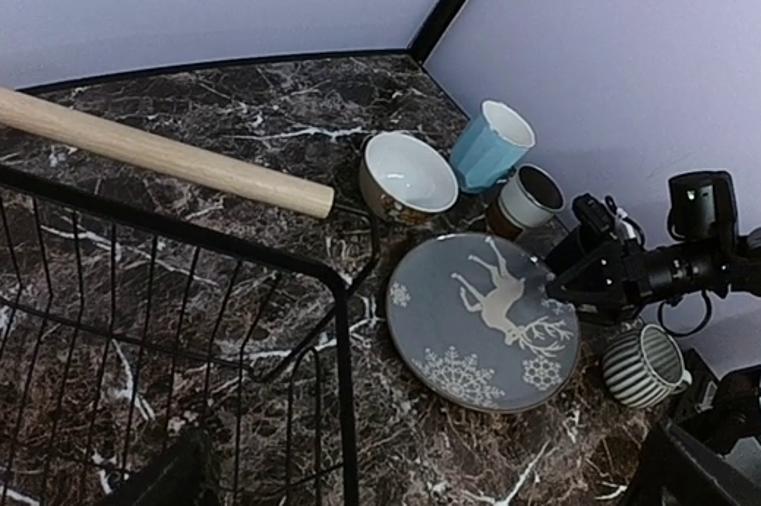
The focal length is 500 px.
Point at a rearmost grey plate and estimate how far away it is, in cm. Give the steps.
Position in the image: (479, 331)
Edges: (411, 251), (554, 394)
Size in pixels = √((554 − 411)² + (394 − 251)²) = 202 px
Actual size ≈ 21.4 cm
Distance = focal length × actual size ÷ size in pixels = 500 × 21.4 ÷ 202 = 53.0 cm
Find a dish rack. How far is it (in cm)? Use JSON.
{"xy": [125, 325], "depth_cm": 34.1}
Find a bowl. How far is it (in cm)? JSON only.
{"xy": [407, 179], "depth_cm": 59.3}
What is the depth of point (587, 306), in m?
0.533
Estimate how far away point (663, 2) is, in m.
0.643
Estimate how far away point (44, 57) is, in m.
0.428
